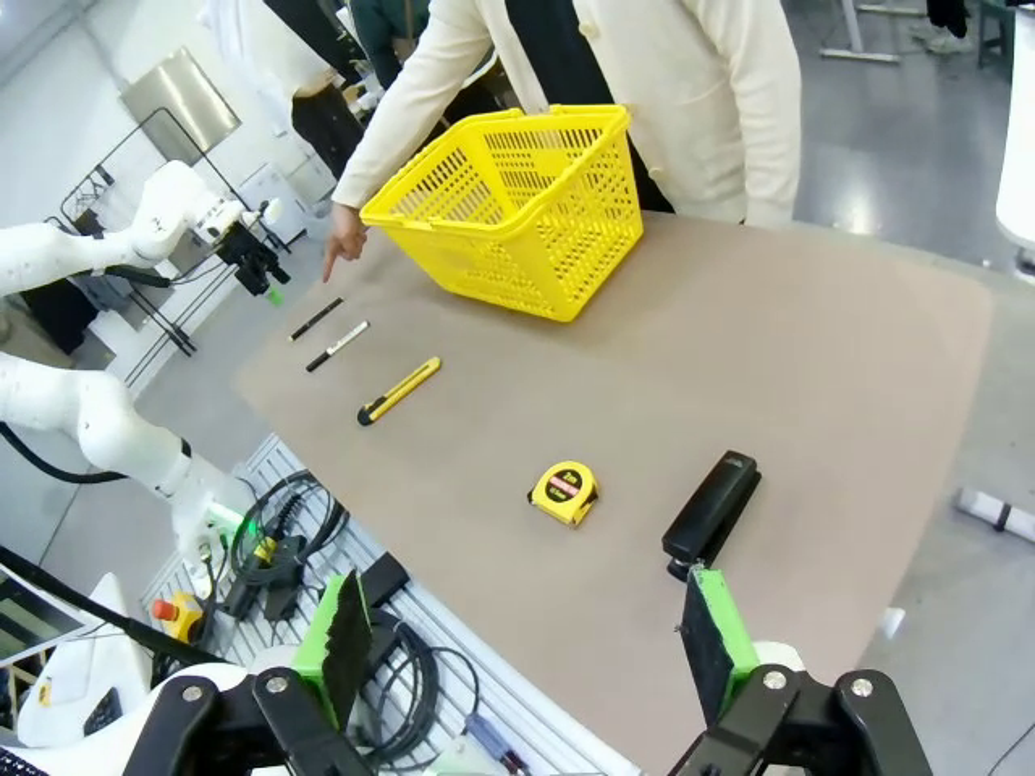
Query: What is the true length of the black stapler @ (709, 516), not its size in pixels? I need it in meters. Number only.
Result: 0.118
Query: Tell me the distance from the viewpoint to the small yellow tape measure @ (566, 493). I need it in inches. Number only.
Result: 22.2
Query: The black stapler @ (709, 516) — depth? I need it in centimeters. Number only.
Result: 45.7
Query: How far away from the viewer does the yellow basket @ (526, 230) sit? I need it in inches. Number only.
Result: 23.7
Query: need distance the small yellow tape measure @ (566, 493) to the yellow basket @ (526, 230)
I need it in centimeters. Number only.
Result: 27.5
